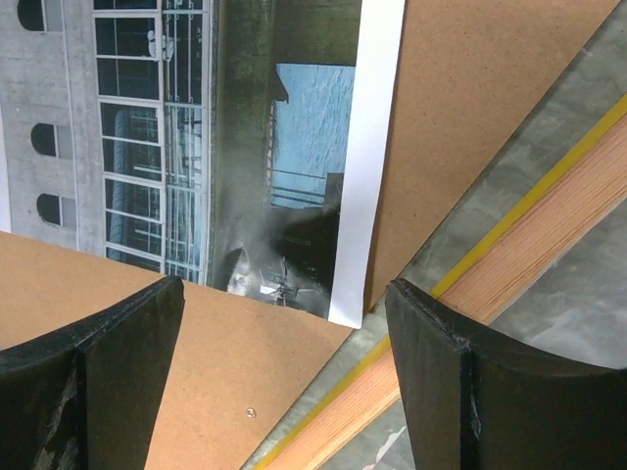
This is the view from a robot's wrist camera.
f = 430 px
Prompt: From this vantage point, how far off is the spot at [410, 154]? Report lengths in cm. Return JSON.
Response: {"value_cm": 15.3}

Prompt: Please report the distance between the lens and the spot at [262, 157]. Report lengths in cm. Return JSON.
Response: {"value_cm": 17.6}

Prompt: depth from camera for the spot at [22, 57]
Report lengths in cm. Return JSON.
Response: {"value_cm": 21.4}

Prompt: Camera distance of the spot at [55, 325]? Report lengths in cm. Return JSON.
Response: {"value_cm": 25.9}

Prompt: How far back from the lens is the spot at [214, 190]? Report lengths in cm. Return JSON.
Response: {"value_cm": 18.9}

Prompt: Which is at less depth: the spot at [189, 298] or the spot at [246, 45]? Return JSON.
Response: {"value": "spot at [246, 45]"}

